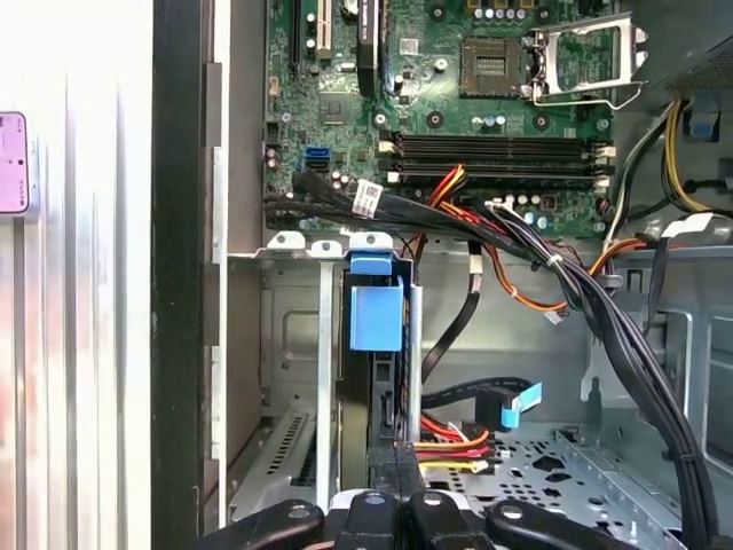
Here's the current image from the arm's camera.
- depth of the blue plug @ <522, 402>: 15.9 cm
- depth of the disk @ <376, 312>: 18.4 cm
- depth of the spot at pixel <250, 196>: 29.2 cm
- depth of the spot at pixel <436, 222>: 25.4 cm
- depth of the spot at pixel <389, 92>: 31.4 cm
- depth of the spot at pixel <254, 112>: 29.5 cm
